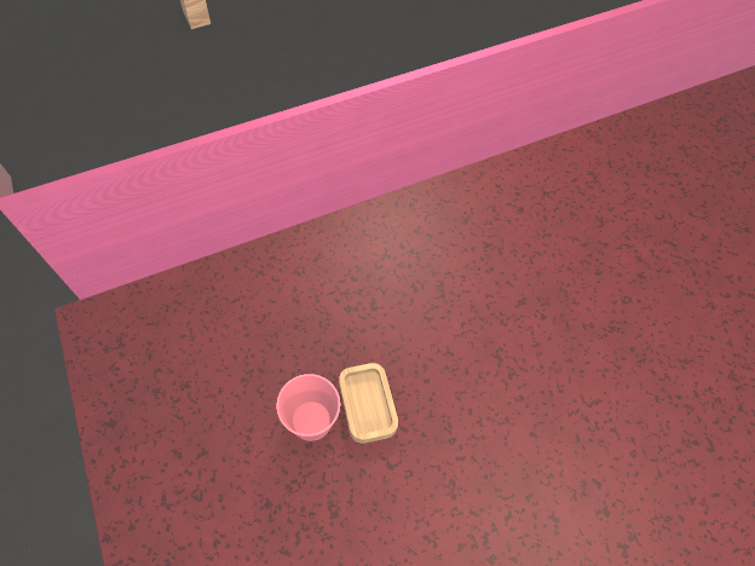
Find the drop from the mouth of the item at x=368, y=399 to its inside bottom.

0.6 inches

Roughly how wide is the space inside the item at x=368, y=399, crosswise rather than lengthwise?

2.2 inches

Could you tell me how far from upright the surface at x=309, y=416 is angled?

90°

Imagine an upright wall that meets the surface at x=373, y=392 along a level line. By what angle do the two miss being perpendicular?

0°

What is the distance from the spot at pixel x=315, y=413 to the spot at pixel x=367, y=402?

3.3 inches

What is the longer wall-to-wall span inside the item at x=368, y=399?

3.9 inches

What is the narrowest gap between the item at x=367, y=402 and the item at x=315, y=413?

0.7 inches

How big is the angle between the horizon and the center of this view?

60°

